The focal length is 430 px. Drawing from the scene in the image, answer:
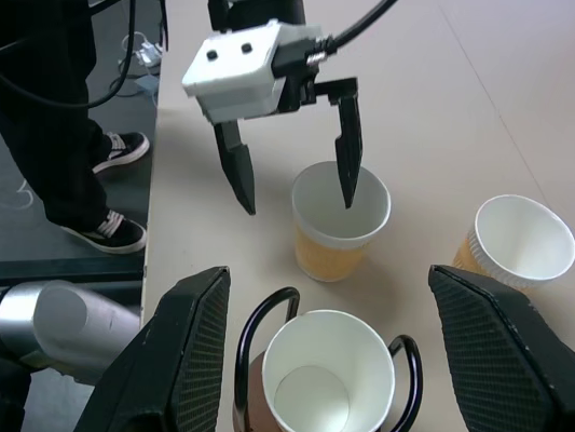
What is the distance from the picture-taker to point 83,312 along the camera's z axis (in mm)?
439

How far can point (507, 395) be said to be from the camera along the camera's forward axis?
0.223ft

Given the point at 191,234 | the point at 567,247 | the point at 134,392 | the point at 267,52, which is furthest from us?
the point at 191,234

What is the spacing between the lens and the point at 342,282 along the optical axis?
363 mm

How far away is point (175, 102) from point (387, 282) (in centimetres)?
29.5

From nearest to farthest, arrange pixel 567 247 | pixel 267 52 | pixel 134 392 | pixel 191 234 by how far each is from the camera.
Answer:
pixel 134 392, pixel 267 52, pixel 567 247, pixel 191 234

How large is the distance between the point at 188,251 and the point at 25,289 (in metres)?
0.19

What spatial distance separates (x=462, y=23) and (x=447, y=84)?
15.1 centimetres

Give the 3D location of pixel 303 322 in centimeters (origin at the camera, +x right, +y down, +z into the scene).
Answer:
(1.0, 6.2, 24.8)

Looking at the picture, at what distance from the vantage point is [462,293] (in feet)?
0.29

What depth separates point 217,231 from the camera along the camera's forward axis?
381mm

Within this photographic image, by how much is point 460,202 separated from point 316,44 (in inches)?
10.55

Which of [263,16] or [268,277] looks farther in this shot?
[268,277]

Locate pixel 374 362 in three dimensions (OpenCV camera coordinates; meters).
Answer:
(0.052, 0.087, 0.250)

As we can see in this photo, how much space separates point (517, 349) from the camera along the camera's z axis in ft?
0.22

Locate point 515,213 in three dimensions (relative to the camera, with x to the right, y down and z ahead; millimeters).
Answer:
(177, -2, 329)

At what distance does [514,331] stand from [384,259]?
31.3 centimetres

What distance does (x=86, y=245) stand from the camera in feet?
3.99

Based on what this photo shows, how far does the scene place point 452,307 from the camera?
9.3 cm

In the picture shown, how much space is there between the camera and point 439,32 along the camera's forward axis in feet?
1.96

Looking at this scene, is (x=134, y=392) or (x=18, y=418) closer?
(x=134, y=392)

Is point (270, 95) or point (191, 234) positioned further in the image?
point (191, 234)

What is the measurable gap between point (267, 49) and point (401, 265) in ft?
0.78
